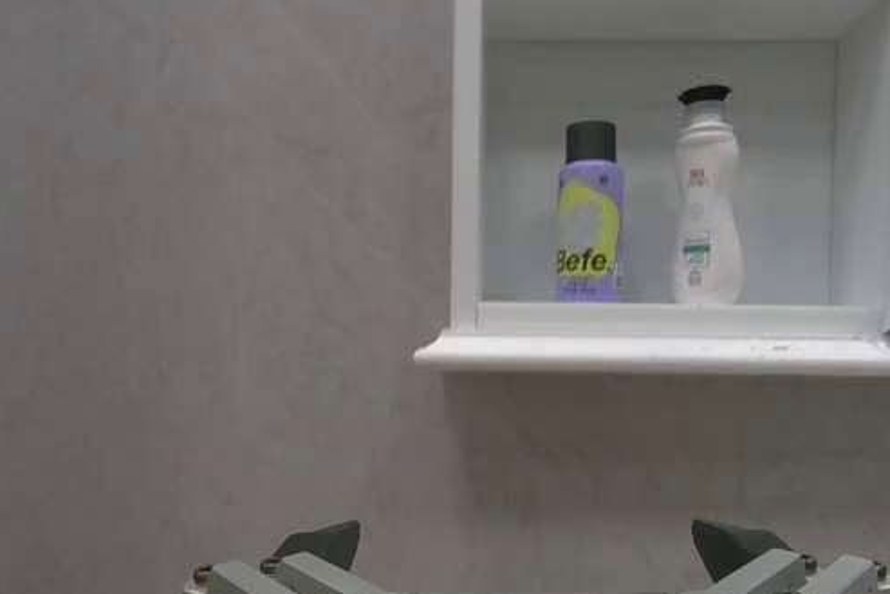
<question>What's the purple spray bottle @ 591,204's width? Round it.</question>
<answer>0.04 m</answer>
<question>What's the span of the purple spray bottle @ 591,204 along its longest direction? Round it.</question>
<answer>0.12 m</answer>
